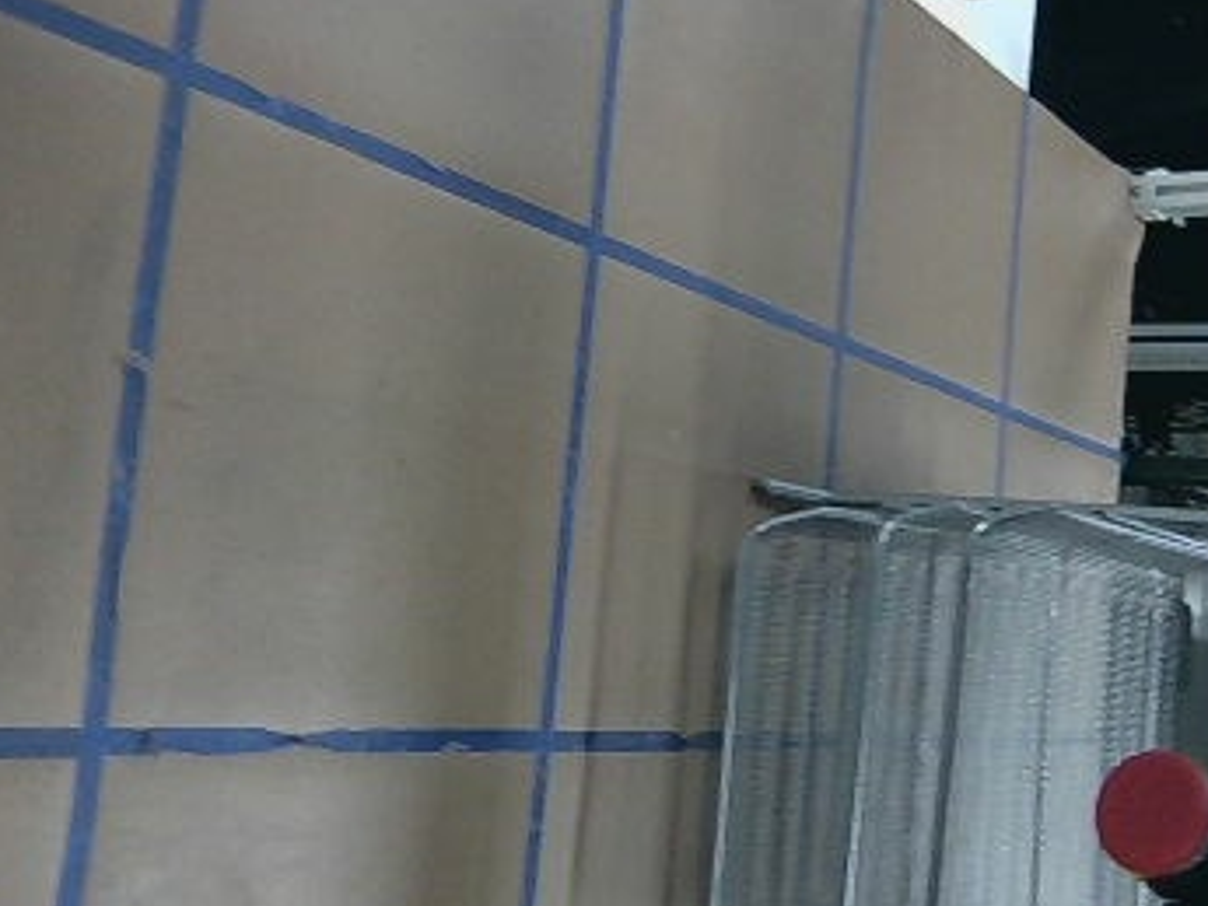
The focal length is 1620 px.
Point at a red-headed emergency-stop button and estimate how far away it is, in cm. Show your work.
Position in the image: (1153, 809)
Edge pixels: (1158, 753), (1158, 876)
Size in pixels = 876 - 753 = 123 px
Physical size ≈ 4.6 cm
Depth = focal length · physical size / size in pixels = 1620 · 4.6 / 123 = 60.6 cm
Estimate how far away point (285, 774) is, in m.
0.63
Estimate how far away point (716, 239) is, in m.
0.87
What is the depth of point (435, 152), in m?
0.69
